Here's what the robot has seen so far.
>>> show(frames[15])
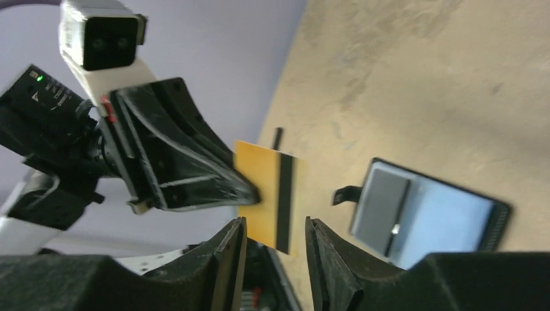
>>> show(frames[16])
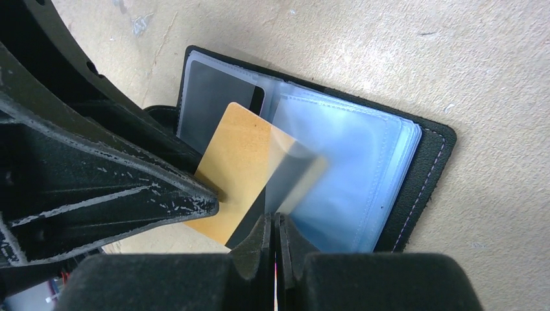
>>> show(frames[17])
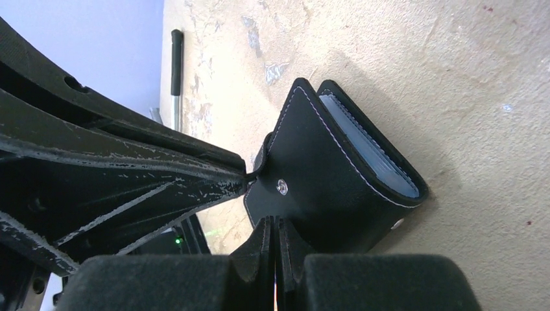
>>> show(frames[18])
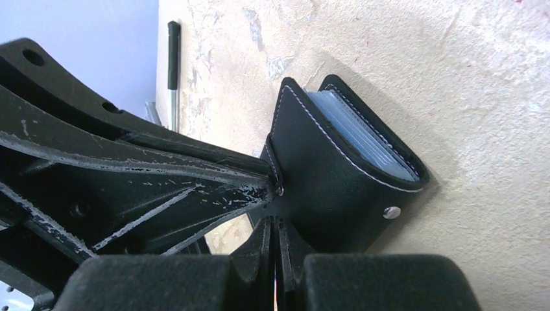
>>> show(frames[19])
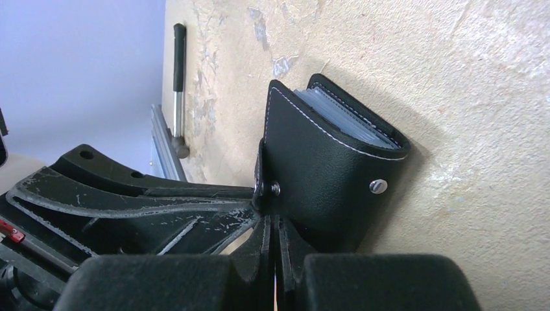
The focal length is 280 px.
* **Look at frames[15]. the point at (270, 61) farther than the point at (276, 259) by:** 15.3 cm
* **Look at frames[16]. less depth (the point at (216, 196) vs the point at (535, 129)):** the point at (535, 129)
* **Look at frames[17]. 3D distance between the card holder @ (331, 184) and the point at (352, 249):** 2.9 cm
